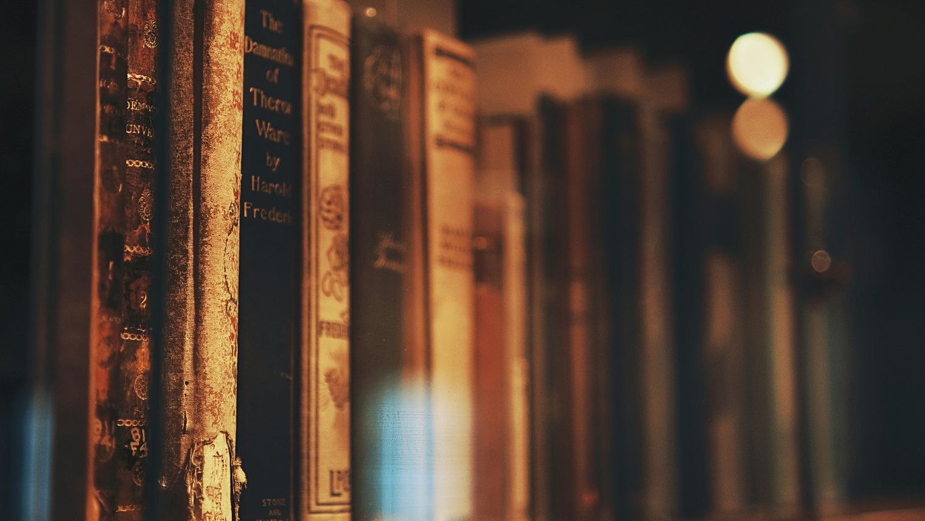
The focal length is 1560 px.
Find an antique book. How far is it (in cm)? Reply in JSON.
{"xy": [723, 319], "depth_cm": 75.9}
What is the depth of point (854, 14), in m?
0.879
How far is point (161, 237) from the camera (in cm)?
51.1
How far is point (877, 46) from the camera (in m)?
0.897
